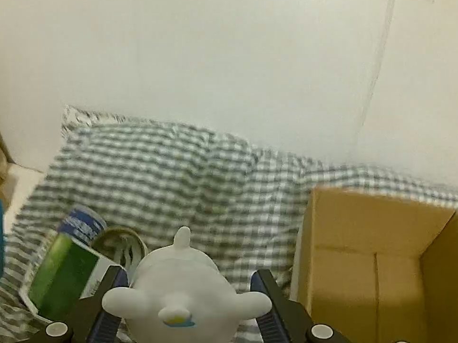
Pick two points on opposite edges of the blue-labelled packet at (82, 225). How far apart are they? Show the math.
Physical size ≈ 4.9 cm
Edges: (67, 214), (96, 237)
Size in pixels = sqrt((96 - 67)^2 + (237 - 214)^2) = 37 px
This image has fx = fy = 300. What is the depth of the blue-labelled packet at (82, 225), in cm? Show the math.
Depth = focal length * physical size / size in pixels = 300 * 4.9 / 37 = 39.7 cm
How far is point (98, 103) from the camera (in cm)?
54.4
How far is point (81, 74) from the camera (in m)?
0.508
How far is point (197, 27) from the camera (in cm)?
39.9
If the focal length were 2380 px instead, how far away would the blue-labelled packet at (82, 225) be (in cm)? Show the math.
Depth = focal length * physical size / size in pixels = 2380 * 4.9 / 37 = 315.2 cm
